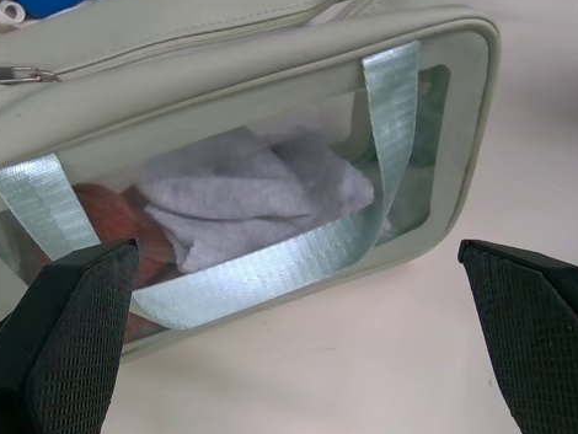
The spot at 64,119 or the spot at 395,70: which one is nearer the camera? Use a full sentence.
Between the spot at 64,119 and the spot at 395,70, the one closer to the camera is the spot at 64,119.

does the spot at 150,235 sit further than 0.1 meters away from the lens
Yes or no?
yes

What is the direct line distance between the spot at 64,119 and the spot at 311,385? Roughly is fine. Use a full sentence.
The straight-line distance between the spot at 64,119 and the spot at 311,385 is 0.17 meters.

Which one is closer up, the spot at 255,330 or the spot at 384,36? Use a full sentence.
Looking at the spot at 255,330 and the spot at 384,36, what sits nearer the lens is the spot at 384,36.

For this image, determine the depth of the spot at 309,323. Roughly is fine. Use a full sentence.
Seen from the camera, the spot at 309,323 lies at a depth of 0.27 meters.

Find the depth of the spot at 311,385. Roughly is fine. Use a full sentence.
Looking through the camera, the spot at 311,385 is about 0.25 meters away.

